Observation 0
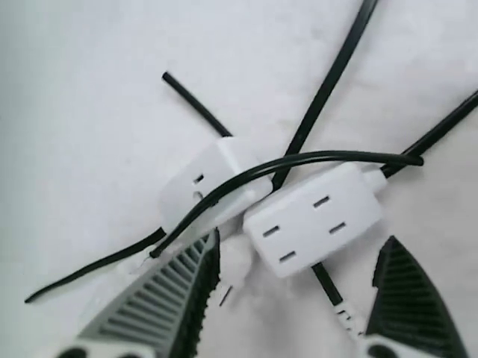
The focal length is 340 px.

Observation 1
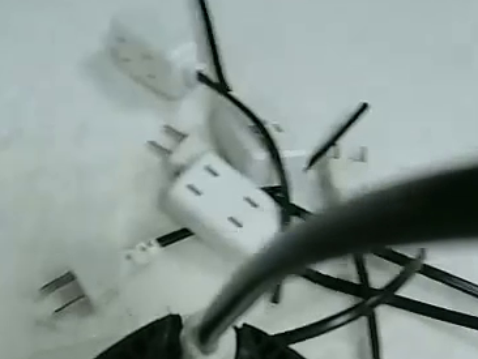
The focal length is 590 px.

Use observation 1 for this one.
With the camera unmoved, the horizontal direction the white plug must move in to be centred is right.
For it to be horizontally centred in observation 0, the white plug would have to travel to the left.
